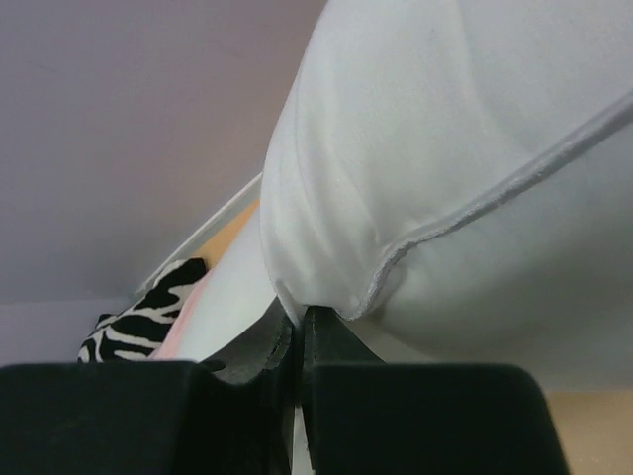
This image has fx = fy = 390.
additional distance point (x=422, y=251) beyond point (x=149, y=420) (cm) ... 8.6
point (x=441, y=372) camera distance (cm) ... 3.3
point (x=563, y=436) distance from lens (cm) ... 34.2
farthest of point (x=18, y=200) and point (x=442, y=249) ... point (x=18, y=200)
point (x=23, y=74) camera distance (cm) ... 35.7
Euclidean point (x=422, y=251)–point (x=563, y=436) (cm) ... 33.8
